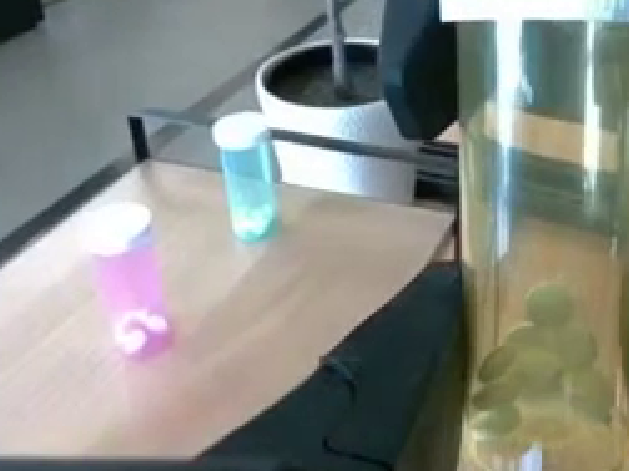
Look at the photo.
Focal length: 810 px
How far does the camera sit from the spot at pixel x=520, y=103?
0.087 metres

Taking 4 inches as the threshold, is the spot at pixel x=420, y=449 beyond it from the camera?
No

